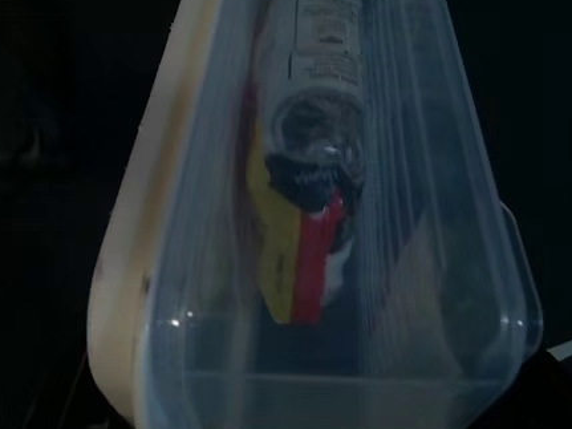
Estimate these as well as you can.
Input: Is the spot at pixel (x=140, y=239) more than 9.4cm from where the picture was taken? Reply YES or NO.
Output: NO.
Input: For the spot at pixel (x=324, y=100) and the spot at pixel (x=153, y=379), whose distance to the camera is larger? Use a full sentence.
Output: Between the spot at pixel (x=324, y=100) and the spot at pixel (x=153, y=379), the more distant from the lens is the spot at pixel (x=324, y=100).
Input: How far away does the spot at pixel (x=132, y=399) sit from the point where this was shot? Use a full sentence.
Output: The spot at pixel (x=132, y=399) is at a depth of 6.7cm.
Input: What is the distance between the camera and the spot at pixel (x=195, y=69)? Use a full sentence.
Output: The spot at pixel (x=195, y=69) has a depth from the camera of 9.9cm.
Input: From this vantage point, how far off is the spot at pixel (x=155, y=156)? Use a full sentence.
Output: The spot at pixel (x=155, y=156) has a depth from the camera of 8.4cm.
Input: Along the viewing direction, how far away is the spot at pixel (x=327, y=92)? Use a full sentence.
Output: The spot at pixel (x=327, y=92) is at a depth of 16.2cm.
